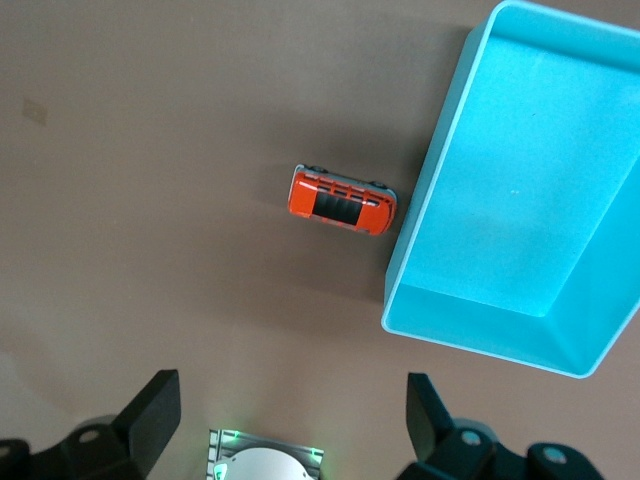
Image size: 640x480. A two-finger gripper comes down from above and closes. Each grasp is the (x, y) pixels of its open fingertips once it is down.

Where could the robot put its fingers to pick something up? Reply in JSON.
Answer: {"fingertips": [[326, 225], [353, 169]]}

